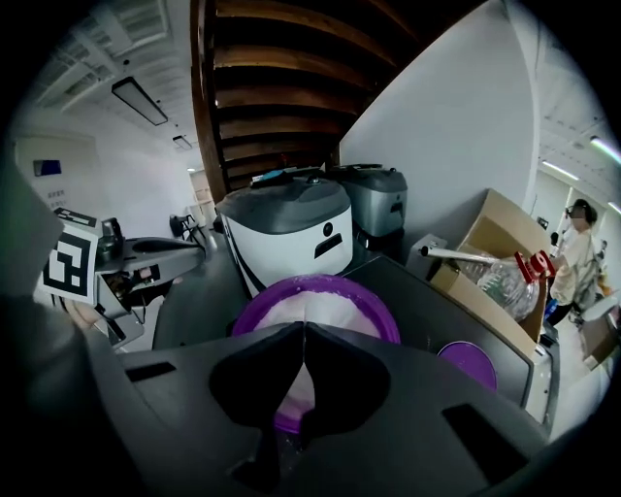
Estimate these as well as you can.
Measured point to point, the bowl seen at x=316, y=287 and the point at x=229, y=226 are 49.7 centimeters apart.
From the lens, the point at x=222, y=311 is about 133.7 centimeters away.
The estimated depth of the point at x=315, y=244 from the camera is 50.3 centimeters.
